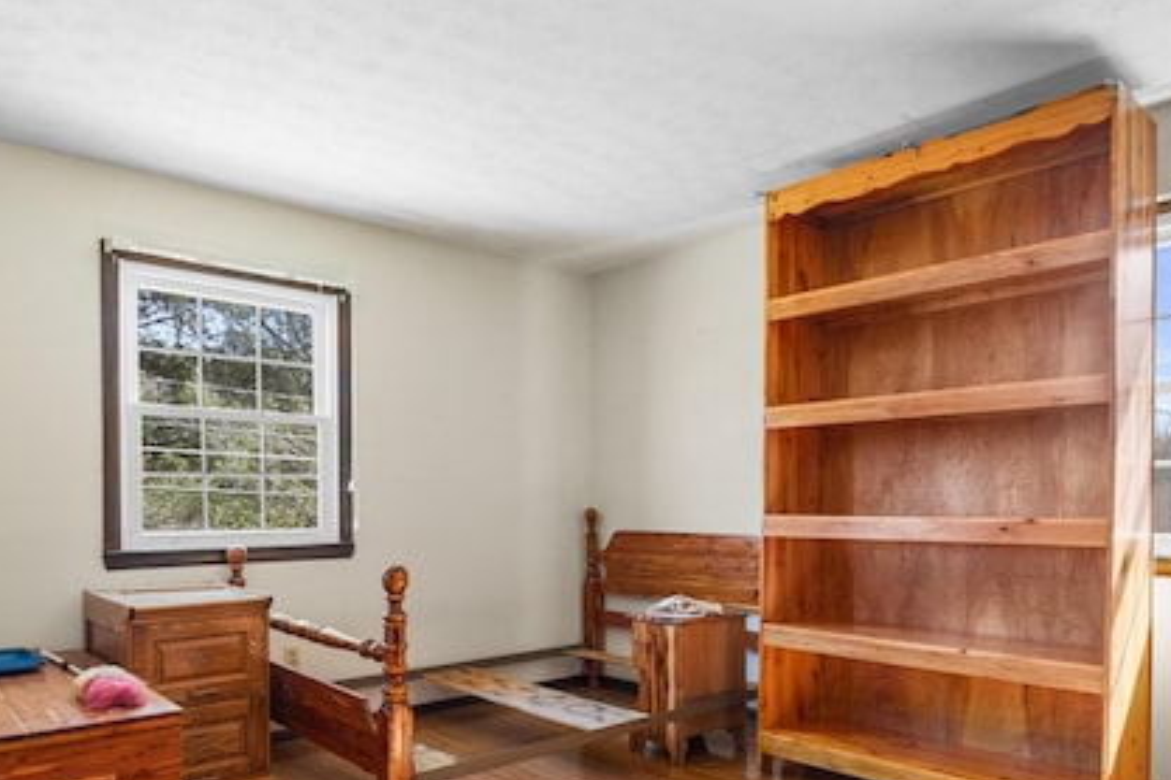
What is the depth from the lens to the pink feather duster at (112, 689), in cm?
263.7
